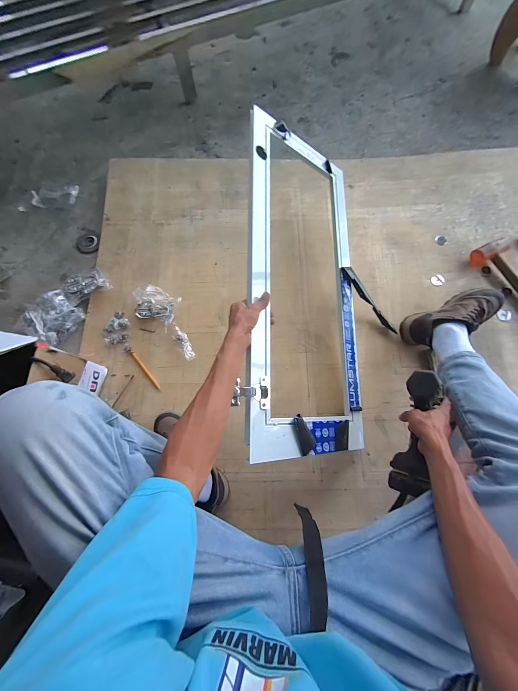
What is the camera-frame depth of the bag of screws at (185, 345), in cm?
75.1
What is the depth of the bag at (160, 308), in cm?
77.9
